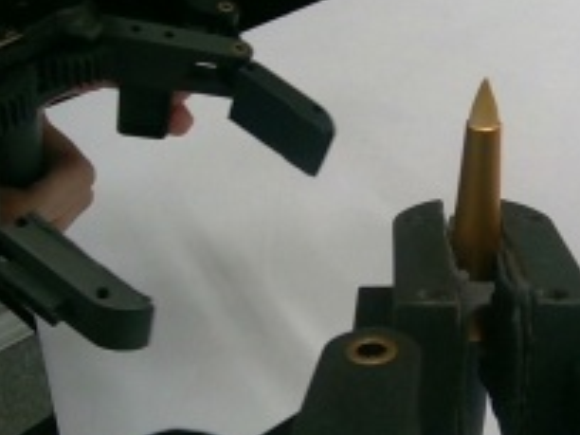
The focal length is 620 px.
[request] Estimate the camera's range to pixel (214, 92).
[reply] Relative to the camera, pixel (214, 92) sits at a depth of 0.230 metres.
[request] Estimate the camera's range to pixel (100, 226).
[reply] Relative to the camera, pixel (100, 226) sits at a depth of 0.405 metres.
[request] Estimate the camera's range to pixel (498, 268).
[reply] Relative to the camera, pixel (498, 268) sits at a depth of 0.088 metres.
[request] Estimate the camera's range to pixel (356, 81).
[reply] Relative to the camera, pixel (356, 81) sits at a depth of 0.450 metres.
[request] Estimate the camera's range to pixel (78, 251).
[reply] Relative to the camera, pixel (78, 251) sits at a depth of 0.171 metres.
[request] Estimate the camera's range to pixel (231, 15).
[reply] Relative to the camera, pixel (231, 15) sits at a depth of 0.247 metres.
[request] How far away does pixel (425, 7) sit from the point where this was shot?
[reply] From the lens, pixel (425, 7) is about 0.505 metres away.
